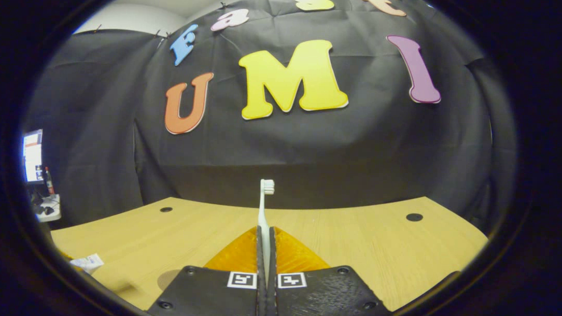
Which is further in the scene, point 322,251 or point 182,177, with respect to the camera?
point 182,177

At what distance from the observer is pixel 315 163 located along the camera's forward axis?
0.484m

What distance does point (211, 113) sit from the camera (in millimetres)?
613

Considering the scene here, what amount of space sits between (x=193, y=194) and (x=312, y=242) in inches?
21.46

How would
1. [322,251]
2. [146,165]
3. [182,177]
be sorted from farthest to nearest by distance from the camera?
[146,165], [182,177], [322,251]

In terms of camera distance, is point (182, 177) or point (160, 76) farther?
point (160, 76)

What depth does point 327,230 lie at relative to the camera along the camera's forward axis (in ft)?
1.221

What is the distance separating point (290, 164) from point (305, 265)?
1.406 feet

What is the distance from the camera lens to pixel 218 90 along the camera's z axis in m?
0.611

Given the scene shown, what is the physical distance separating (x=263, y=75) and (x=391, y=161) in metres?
0.537

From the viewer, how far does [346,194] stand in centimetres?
47.4

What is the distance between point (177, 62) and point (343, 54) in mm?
938

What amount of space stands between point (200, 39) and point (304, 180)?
1069mm

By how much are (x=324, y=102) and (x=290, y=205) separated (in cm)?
38.3

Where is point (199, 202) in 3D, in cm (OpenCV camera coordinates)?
(-34.0, 21.5, 62.4)

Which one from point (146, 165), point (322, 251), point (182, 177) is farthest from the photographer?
point (146, 165)

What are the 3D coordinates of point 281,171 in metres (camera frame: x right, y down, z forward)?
(0.003, 0.046, 0.516)

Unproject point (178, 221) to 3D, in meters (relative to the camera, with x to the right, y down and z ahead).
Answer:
(-0.331, 0.238, 0.430)

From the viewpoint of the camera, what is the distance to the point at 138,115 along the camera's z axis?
724mm

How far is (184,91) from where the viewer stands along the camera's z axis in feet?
2.210

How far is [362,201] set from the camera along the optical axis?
46.4 centimetres

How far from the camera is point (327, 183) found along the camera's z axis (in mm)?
484

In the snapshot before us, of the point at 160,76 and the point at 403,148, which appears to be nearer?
the point at 403,148
